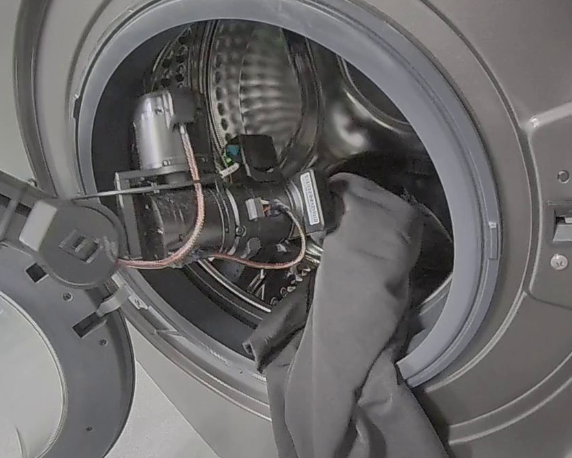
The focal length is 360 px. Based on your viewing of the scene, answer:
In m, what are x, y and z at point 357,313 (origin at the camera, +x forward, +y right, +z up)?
(0.258, 0.054, -0.061)

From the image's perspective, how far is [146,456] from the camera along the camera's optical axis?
0.657m

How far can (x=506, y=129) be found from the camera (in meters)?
0.144

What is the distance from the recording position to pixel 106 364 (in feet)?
1.142

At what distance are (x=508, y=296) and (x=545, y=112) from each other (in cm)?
9.5

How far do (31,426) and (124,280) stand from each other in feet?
0.715

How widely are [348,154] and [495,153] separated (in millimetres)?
335

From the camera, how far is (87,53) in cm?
22.0

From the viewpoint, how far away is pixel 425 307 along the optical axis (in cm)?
28.8

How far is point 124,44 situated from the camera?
0.196 m

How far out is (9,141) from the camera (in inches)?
12.12

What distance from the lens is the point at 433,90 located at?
14.7cm

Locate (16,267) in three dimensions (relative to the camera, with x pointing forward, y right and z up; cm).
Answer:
(29.5, -26.3, -2.5)

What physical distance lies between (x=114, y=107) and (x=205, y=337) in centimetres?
23.8

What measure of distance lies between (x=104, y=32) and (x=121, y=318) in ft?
0.939

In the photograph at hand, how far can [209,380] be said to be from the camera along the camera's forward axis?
0.397 meters

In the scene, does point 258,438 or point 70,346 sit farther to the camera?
point 258,438

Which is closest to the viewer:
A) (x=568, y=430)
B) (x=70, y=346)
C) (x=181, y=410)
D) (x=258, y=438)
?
(x=568, y=430)

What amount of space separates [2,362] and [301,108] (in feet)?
1.559

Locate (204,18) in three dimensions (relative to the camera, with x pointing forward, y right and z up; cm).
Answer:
(17.1, -3.7, 10.7)

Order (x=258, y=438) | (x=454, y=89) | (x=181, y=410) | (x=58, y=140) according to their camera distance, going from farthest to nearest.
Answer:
(x=181, y=410) → (x=258, y=438) → (x=58, y=140) → (x=454, y=89)

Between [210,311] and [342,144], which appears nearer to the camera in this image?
[210,311]

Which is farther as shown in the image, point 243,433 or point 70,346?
point 243,433
